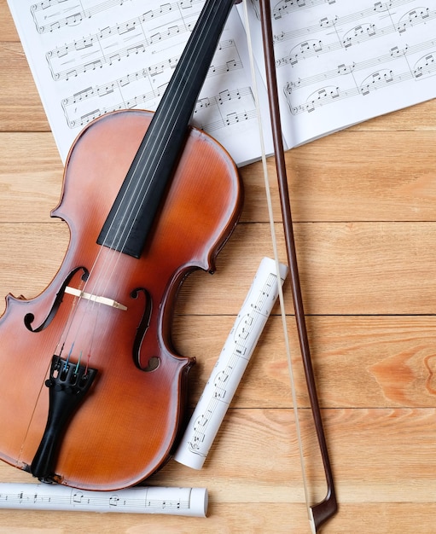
How much jaw opening does the rolled sheet music located at (230, 365) require? -> 1.0 inches
how far between the rolled sheet music located at (230, 365) and the f-hole located at (142, 333) -> 3.9 inches
What's the real length of the f-hole located at (142, 333), longest dimension? -> 2.9 inches
Find the distance between the f-hole located at (142, 333) and the camera. -> 31.5 inches
Along its longest axis, how long is the rolled sheet music located at (230, 365)? -> 8.1 inches
Give me the depth of the violin bridge. -> 31.1 inches
What's the z-distance of the rolled sheet music located at (230, 365) from the camera? -> 33.6 inches
